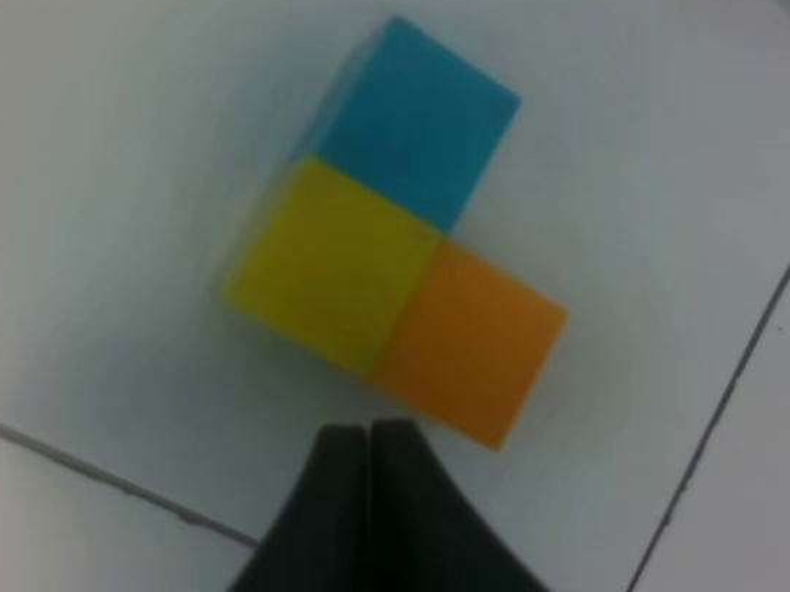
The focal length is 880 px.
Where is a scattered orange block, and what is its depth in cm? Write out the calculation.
Position in the image: (473, 337)
Opposite edges: (433, 415), (507, 275)
Span in the image = sqrt((507 - 433)**2 + (415 - 275)**2) = 158 px
Real span ~ 4.0 cm
Depth = focal length * real span / span in the image = 880 * 4.0 / 158 = 22.3 cm
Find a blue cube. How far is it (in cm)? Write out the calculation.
Position in the image: (411, 120)
Opposite edges: (374, 188), (454, 52)
Span in the image = sqrt((454 - 374)**2 + (188 - 52)**2) = 158 px
Real span ~ 4.0 cm
Depth = focal length * real span / span in the image = 880 * 4.0 / 158 = 22.3 cm
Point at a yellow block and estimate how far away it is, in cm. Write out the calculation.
Position in the image: (332, 272)
Opposite edges: (294, 338), (377, 195)
Span in the image = sqrt((377 - 294)**2 + (338 - 195)**2) = 165 px
Real span ~ 4.0 cm
Depth = focal length * real span / span in the image = 880 * 4.0 / 165 = 21.3 cm
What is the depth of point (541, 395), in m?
0.263
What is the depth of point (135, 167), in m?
0.233
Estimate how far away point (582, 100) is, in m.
0.269
